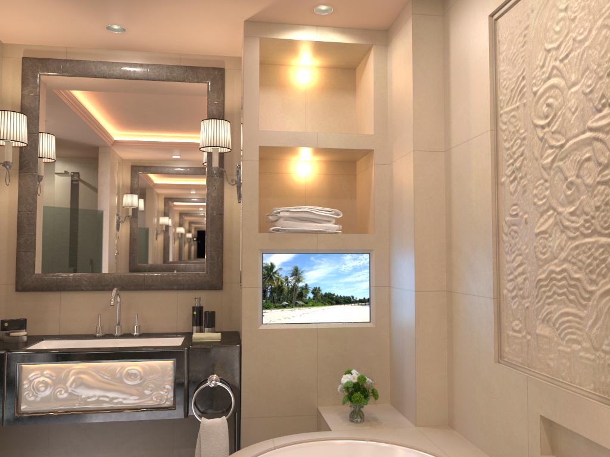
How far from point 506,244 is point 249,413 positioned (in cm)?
148

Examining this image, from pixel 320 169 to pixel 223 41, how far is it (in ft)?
2.95

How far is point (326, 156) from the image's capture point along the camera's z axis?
2974 mm

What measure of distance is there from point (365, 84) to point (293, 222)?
0.91 m

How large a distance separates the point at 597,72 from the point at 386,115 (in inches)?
54.4

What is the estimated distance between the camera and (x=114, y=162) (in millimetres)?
3027

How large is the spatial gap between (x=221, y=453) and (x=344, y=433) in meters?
0.62

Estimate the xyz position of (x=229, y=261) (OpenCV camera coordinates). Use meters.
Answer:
(-0.44, 0.20, 3.12)

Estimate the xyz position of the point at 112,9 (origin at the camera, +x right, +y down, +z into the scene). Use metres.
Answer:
(-0.94, -1.07, 2.57)

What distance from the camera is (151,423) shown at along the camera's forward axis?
113 inches

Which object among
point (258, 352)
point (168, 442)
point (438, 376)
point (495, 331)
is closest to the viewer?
point (495, 331)

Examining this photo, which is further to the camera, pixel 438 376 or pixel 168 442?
pixel 168 442

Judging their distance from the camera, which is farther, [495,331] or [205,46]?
[205,46]

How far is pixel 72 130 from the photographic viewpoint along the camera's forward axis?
118 inches

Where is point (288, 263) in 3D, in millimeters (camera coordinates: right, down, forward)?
(-87, 181, 2692)

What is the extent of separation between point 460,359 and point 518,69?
1.19m

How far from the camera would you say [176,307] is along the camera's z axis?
10.0ft

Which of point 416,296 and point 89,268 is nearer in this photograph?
point 416,296

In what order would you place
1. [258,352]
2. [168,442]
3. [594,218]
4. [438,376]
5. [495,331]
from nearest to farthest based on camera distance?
1. [594,218]
2. [495,331]
3. [438,376]
4. [258,352]
5. [168,442]

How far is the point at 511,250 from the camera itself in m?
1.91

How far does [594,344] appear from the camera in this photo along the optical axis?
148 centimetres

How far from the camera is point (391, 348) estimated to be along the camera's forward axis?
2707 mm

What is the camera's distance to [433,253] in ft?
7.88
